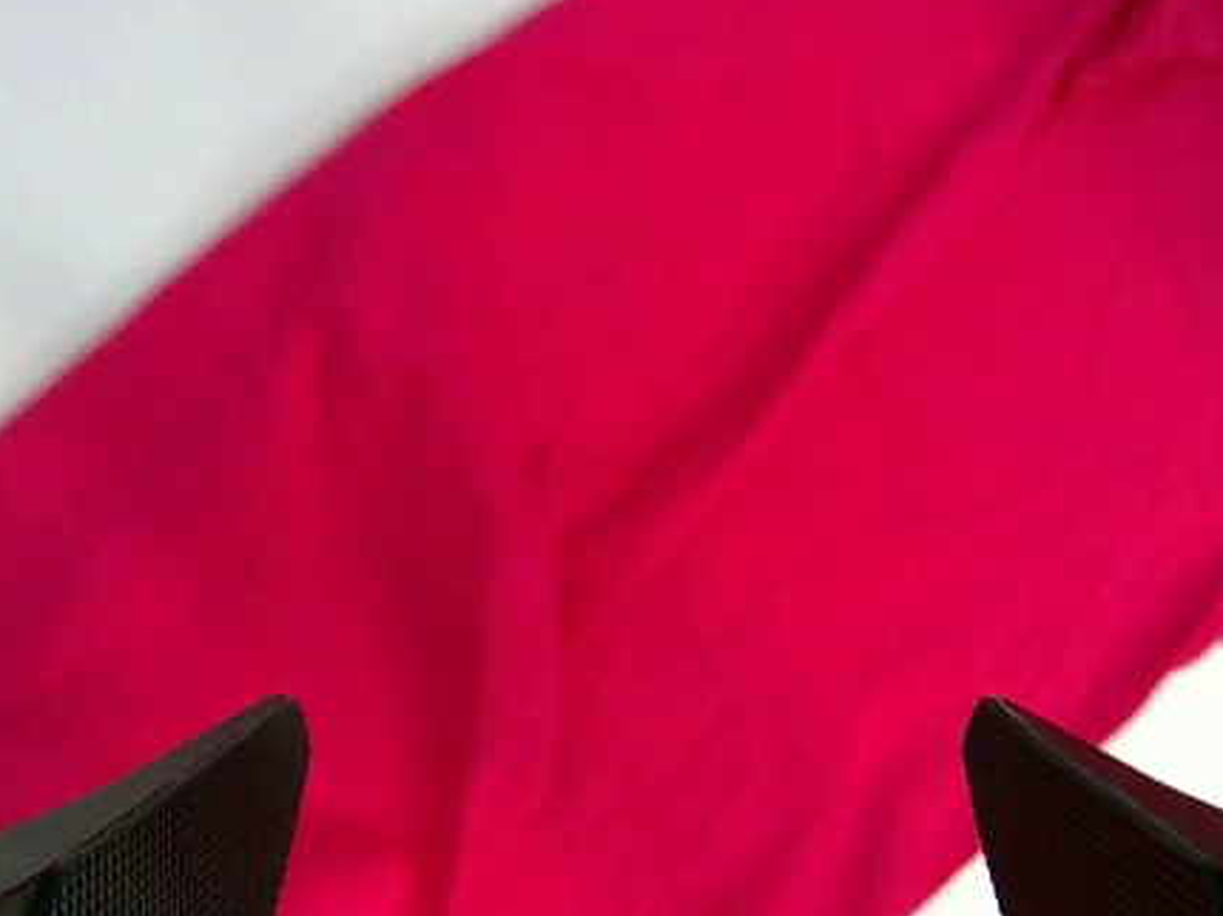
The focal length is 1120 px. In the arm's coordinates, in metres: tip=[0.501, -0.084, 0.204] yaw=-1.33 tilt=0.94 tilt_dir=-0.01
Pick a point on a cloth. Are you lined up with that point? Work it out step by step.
Cloth: pixel (911, 308)
Where the gripper would land if lowered vertically: (441, 661)
Error right in the image: about 0.160 m
Error up in the image: about 0.116 m
Image right, in the arm's axes = (cos(yaw), sin(yaw)) = (cos(-1.33), sin(-1.33)) = (0.238, -0.971)
Image up, in the arm's axes = (-sin(yaw), cos(yaw)) = (0.971, 0.238)
Move = error right * image right + error up * image up = 0.160 * (0.238, -0.971) + 0.116 * (0.971, 0.238) = (0.151, -0.128) m
Goal = tip + move = (0.501, -0.084) + (0.151, -0.128) = (0.652, -0.212) m
Length of the move = sqrt(0.151^2 + (-0.128)^2) = 0.198 m
Lined up (within 0.02 m)? 0.198 >= 0.02, so no
